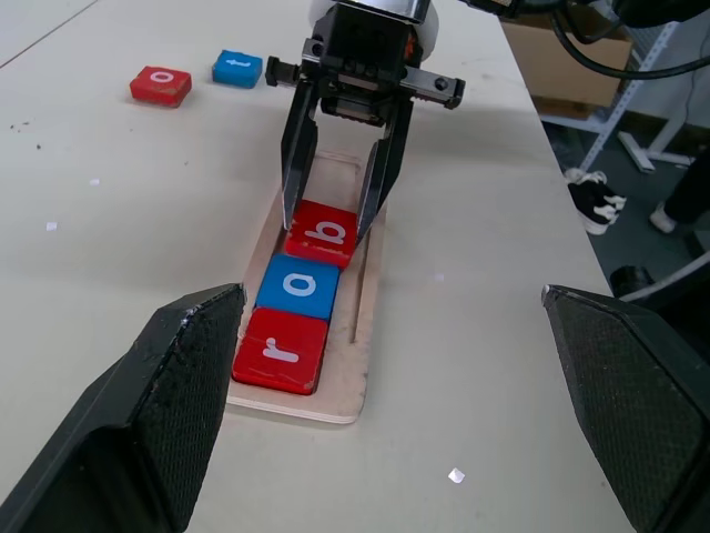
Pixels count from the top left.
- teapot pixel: not in this picture
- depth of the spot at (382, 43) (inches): 7.7
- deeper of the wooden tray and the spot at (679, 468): wooden tray
